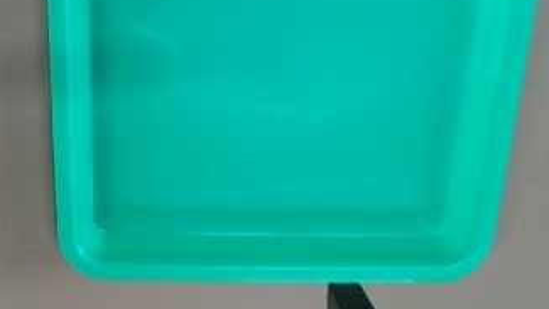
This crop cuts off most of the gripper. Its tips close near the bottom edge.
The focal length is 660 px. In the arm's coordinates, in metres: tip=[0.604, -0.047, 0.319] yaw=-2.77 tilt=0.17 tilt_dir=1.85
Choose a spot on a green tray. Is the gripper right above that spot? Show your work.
Green tray: at (284, 110)
Spot straight below the gripper: (164, 17)
Offset right in the picture: about 0.089 m
Offset up in the picture: about -0.072 m
Picture right, in the arm's axes = (cos(yaw), sin(yaw)) = (cos(-2.77), sin(-2.77)) = (-0.932, -0.363)
Picture up, in the arm's axes = (-sin(yaw), cos(yaw)) = (0.363, -0.932)
Move = offset right * picture right + offset up * picture up = 0.089 * (-0.932, -0.363) + (-0.072) * (0.363, -0.932) = (-0.109, 0.035) m
New position = tip + move = (0.604, -0.047) + (-0.109, 0.035) = (0.495, -0.012) m
Distance to move = sqrt((-0.109)^2 + 0.035^2) = 0.114 m
Lined up (within 0.02 m)? 0.114 >= 0.02, so no
